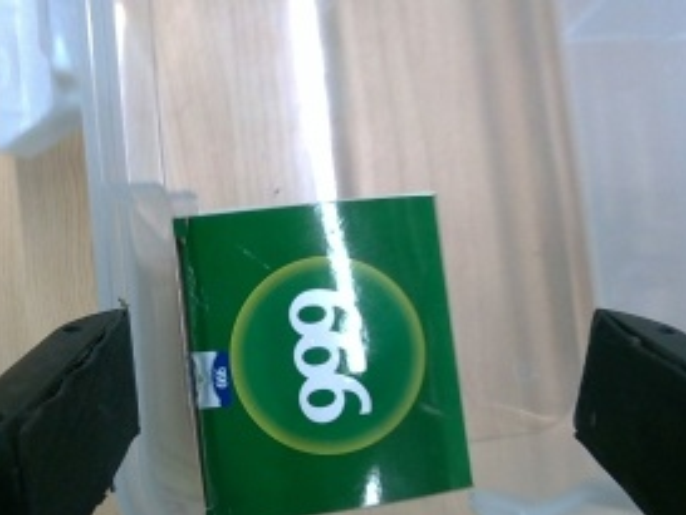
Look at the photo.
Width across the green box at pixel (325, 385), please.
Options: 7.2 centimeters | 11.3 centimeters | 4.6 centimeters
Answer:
7.2 centimeters
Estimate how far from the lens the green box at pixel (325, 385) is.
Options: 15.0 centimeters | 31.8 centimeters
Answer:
15.0 centimeters
